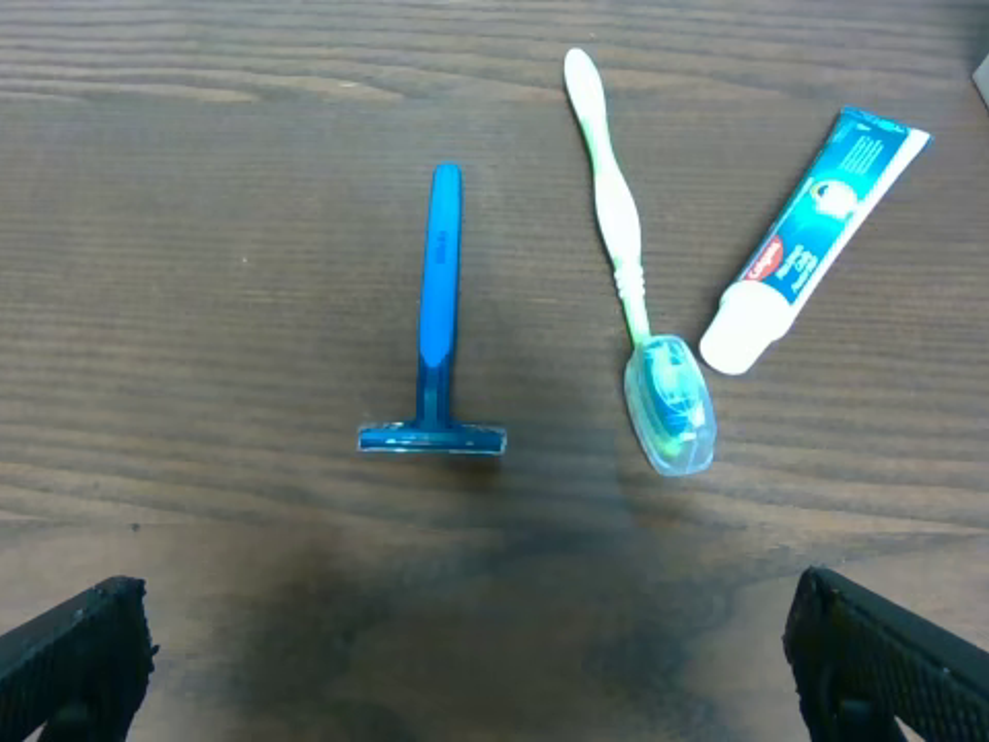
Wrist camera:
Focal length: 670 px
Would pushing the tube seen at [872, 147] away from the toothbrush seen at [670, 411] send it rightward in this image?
yes

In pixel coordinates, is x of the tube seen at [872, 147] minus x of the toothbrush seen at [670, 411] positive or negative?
positive

